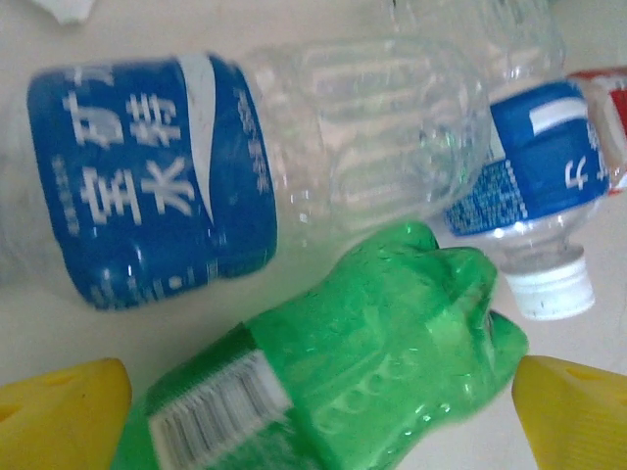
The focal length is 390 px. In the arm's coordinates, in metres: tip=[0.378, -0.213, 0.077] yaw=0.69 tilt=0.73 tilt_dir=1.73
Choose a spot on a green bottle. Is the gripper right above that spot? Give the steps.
Green bottle: pixel (334, 381)
Where the gripper would land: (320, 377)
Error right in the picture ≈ 0.001 m
Error up in the picture ≈ 0.000 m
Picture right, in the arm's axes = (cos(yaw), sin(yaw)) = (cos(0.69), sin(0.69)) = (0.771, 0.637)
Picture up, in the arm's axes = (-sin(yaw), cos(yaw)) = (-0.637, 0.771)
Move = error right × picture right + error up × picture up = 0.001 × (0.771, 0.637) + 0.000 × (-0.637, 0.771) = (0.001, 0.001) m
Target = tip + move = (0.378, -0.213) + (0.001, 0.001) = (0.379, -0.212) m
Length of the move = √(0.001² + 0.001²) = 0.001 m
Lined up (within 0.02 m)? 0.001 < 0.02, so yes
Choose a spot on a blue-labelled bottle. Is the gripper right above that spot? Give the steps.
Blue-labelled bottle: pixel (160, 176)
Where the gripper would land: (320, 377)
Error right in the picture ≈ -0.038 m
Error up in the picture ≈ 0.045 m
Picture right, in the arm's axes = (cos(yaw), sin(yaw)) = (cos(0.69), sin(0.69)) = (0.771, 0.637)
Picture up, in the arm's axes = (-sin(yaw), cos(yaw)) = (-0.637, 0.771)
Move = error right × picture right + error up × picture up = -0.038 × (0.771, 0.637) + 0.045 × (-0.637, 0.771) = (-0.058, 0.010) m
Target = tip + move = (0.378, -0.213) + (-0.058, 0.010) = (0.320, -0.203) m
Length of the move = √((-0.058)² + 0.010²) = 0.059 m
Lined up (within 0.02 m)? 0.059 ≥ 0.02, so no
